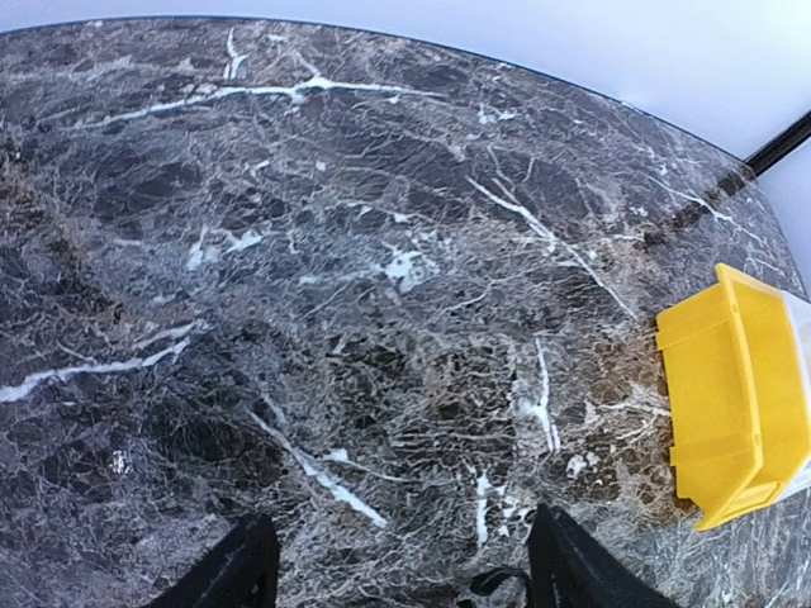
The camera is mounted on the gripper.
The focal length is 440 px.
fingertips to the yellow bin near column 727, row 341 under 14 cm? No.
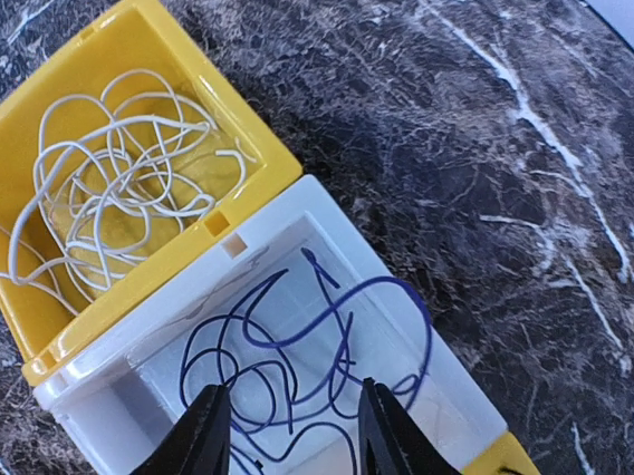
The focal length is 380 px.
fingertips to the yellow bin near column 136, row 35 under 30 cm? Yes.
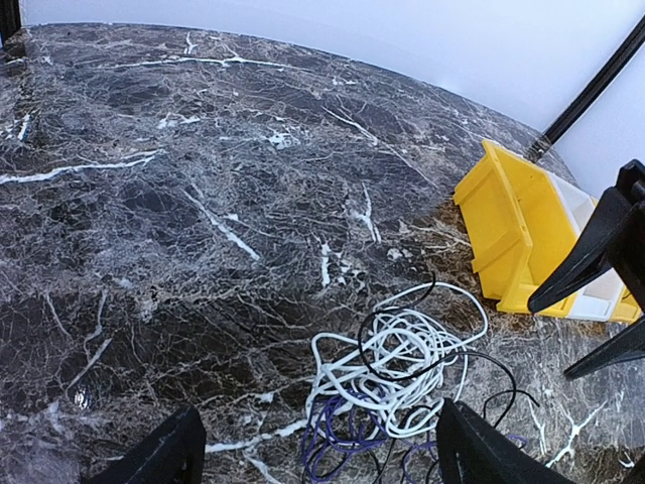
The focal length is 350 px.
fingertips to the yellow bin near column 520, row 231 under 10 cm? No.
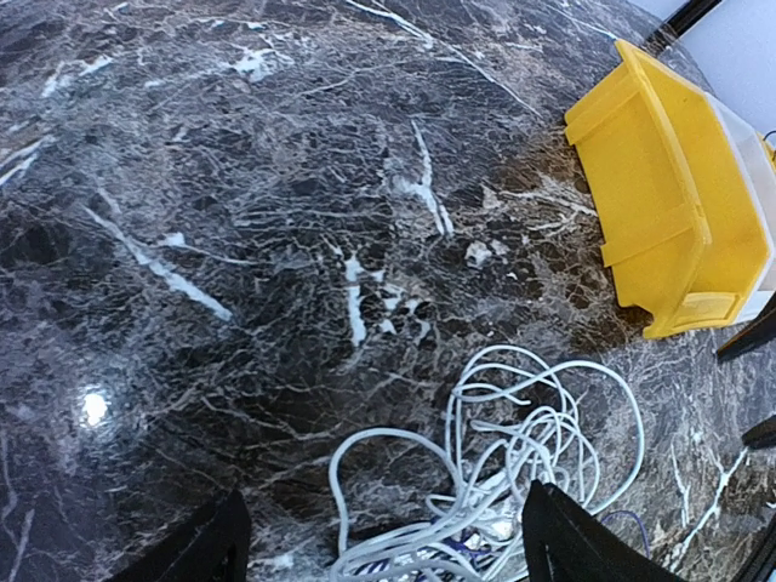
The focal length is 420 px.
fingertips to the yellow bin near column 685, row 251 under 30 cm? Yes.
